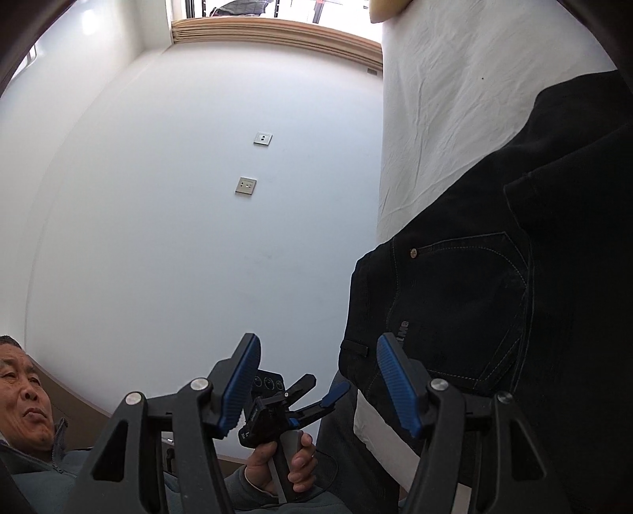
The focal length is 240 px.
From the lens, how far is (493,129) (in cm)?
14.0

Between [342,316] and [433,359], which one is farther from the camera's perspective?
[342,316]

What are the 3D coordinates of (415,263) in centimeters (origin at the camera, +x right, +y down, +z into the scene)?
(9.1, -0.8, 21.1)

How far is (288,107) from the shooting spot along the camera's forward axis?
1206 mm

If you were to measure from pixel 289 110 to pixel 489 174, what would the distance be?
1424 millimetres

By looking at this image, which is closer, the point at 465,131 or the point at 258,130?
the point at 465,131

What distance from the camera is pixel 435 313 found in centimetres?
17.3

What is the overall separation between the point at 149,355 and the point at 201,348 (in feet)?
0.84

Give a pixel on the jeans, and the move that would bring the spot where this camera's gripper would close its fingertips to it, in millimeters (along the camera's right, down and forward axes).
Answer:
(494, 276), offset (108, -33, -8)

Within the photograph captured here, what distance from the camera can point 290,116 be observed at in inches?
47.03

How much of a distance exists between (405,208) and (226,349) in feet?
2.87

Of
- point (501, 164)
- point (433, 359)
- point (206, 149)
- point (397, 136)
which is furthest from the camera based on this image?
point (206, 149)

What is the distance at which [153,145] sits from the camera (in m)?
0.96

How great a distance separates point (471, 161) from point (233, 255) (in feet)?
3.09

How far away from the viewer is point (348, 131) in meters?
1.27

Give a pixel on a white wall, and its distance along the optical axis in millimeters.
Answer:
(197,197), 979 millimeters

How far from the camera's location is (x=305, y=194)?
110.0 cm

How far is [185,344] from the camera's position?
870 millimetres

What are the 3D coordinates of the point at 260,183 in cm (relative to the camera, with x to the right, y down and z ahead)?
(-26.0, -41.0, 105.9)
